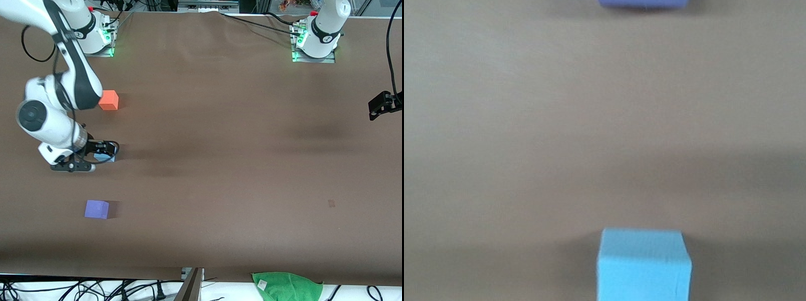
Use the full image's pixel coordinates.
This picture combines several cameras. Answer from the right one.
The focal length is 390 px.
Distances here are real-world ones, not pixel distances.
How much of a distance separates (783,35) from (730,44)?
37 mm

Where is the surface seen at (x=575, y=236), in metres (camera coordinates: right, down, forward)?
(-0.023, 0.068, 0.300)

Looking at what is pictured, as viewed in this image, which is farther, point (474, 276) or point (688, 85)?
point (474, 276)

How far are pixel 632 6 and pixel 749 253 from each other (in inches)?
8.01

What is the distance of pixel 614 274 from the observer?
0.767ft

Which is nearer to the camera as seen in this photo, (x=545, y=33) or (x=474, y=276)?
(x=545, y=33)

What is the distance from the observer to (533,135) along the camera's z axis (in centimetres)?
29.2

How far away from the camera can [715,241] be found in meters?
0.295

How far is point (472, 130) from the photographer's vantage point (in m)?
0.294

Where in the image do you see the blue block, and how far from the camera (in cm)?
(643, 288), 23.3 cm

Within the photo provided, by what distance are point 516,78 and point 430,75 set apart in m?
0.065

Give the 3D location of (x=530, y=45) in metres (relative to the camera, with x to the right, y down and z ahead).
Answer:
(-0.053, -0.075, 0.284)

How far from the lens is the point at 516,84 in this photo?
0.288 meters

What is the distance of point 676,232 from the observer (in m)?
0.295

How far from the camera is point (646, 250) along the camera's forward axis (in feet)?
0.828

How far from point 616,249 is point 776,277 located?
13.8cm

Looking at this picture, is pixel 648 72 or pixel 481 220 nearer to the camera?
pixel 648 72

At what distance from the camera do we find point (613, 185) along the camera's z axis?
0.294 m
